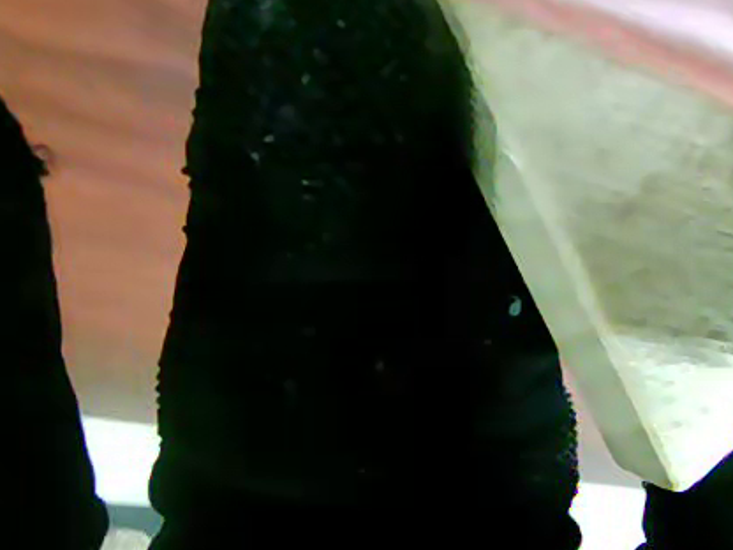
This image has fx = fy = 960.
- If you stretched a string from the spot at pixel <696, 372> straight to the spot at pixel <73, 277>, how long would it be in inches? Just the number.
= 7.7
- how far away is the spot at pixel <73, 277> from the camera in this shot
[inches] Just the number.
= 10.3
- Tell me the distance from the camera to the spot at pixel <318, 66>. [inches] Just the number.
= 3.0
